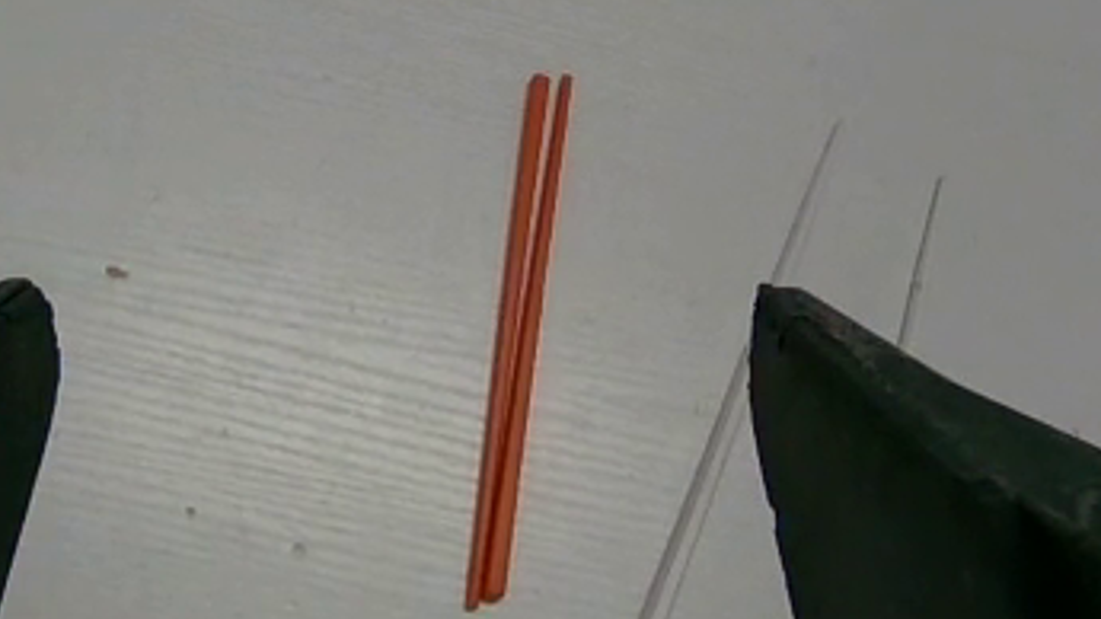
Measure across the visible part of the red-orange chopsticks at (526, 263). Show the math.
Physical span ≈ 18.6 cm
Endpoints: (484, 603), (550, 77)
Span in the image = √((550 − 484)² + (603 − 77)²) = 530 px
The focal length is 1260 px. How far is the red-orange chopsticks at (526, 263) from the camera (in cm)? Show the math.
Depth = focal length × physical span / span in the image = 1260 × 18.6 / 530 = 44.2 cm
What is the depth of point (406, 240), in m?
0.427
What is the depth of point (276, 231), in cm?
42.0
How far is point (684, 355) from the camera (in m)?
0.431
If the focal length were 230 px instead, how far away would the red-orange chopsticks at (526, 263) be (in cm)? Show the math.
Depth = focal length × physical span / span in the image = 230 × 18.6 / 530 = 8.1 cm
